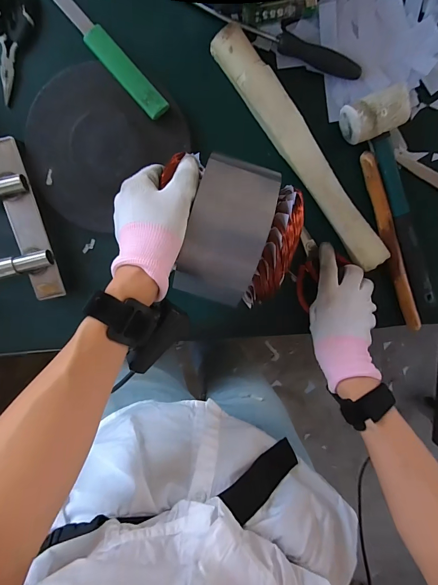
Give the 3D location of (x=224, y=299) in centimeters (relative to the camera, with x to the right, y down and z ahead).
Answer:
(0.6, 0.8, 35.2)

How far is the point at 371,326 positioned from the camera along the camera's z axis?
412 millimetres

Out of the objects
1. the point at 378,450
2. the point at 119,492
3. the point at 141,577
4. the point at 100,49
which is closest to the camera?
the point at 141,577

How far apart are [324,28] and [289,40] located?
4.8 centimetres

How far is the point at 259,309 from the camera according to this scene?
23.41 inches

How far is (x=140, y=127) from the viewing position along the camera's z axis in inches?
15.57

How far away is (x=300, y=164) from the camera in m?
0.405

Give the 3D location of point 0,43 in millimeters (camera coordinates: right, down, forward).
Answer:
(-258, -294, 391)

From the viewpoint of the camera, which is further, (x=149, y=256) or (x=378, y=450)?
(x=378, y=450)

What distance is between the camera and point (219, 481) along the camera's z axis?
0.308 metres

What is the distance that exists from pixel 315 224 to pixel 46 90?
14.49 inches

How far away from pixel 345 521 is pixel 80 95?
0.579 m

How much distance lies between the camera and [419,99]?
414 millimetres

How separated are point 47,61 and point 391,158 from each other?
42.8cm

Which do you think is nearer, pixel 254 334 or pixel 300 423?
pixel 254 334

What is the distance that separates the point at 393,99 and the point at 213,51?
21.3cm

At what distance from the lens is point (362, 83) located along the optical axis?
1.329 feet

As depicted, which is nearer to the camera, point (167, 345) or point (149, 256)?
point (149, 256)

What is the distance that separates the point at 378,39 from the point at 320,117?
10.4 cm

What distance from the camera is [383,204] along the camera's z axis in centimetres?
42.3

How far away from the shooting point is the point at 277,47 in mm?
398

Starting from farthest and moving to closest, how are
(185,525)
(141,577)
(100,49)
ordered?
(100,49)
(185,525)
(141,577)

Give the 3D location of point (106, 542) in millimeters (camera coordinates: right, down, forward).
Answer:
(-80, 177, 235)
